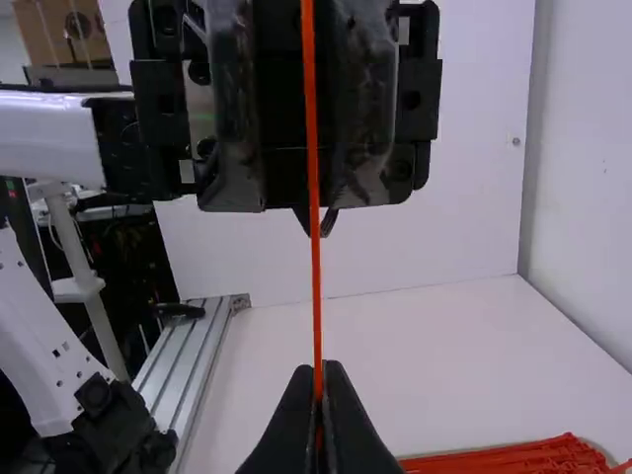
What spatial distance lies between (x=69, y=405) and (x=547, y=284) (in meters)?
0.83

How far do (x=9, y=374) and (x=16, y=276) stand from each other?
0.09 metres

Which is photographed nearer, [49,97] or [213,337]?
[49,97]

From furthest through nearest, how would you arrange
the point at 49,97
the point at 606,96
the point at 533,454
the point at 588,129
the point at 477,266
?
1. the point at 477,266
2. the point at 588,129
3. the point at 606,96
4. the point at 533,454
5. the point at 49,97

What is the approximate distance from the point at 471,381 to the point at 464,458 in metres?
0.14

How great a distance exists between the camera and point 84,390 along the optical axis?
36.5 cm

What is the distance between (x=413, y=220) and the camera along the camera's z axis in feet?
2.66

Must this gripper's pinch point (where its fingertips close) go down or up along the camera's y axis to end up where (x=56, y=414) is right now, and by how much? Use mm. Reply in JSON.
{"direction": "down", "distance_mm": 119}

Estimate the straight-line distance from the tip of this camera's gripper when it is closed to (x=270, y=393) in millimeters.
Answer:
571

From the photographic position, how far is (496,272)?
33.94 inches

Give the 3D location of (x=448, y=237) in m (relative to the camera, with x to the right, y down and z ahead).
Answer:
(0.281, -0.009, 0.827)

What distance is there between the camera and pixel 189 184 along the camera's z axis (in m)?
0.15

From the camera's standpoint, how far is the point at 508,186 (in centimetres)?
79.5

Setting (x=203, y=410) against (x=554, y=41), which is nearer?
(x=203, y=410)

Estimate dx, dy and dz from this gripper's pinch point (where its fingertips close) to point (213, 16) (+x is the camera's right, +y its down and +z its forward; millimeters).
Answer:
(-26, -89, -2)

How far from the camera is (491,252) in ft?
2.77

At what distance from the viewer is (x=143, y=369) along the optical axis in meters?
0.66

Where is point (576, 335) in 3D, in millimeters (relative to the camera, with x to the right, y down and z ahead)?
(449, 163, 666)

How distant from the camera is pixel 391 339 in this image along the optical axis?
0.71 meters

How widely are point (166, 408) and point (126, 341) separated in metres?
1.17

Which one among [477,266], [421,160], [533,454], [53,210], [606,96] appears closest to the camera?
[421,160]

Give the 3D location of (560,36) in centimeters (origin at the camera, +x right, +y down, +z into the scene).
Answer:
(43.0, -36.4, 67.8)

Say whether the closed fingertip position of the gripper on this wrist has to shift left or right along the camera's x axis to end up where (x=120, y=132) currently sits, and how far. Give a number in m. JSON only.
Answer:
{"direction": "left", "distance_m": 0.107}

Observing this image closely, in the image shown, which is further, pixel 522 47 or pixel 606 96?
pixel 522 47

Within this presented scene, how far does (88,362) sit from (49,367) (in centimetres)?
4.3

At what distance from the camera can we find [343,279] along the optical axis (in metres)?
0.85

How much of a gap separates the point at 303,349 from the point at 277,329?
0.09 m
